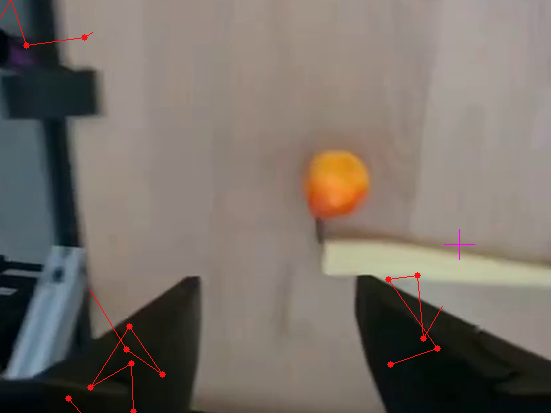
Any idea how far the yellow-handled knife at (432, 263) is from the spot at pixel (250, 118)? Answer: It comes to 117 millimetres.
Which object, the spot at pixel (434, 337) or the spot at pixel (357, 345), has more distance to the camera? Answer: The spot at pixel (357, 345), by depth.
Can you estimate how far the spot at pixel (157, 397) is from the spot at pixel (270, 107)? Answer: Straight line: 170 millimetres.
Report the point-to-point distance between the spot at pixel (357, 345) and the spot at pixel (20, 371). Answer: They're about 189 millimetres apart.
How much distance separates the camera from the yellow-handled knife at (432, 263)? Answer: Somewhere near 221 millimetres.
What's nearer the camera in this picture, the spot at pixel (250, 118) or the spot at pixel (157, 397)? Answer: the spot at pixel (157, 397)
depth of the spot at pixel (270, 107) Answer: Close to 215 millimetres.
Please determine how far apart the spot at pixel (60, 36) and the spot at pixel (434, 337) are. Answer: Approximately 229 millimetres.
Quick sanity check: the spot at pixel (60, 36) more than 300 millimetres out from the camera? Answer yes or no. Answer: No.
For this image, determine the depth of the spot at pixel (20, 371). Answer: Its depth is about 222 millimetres.
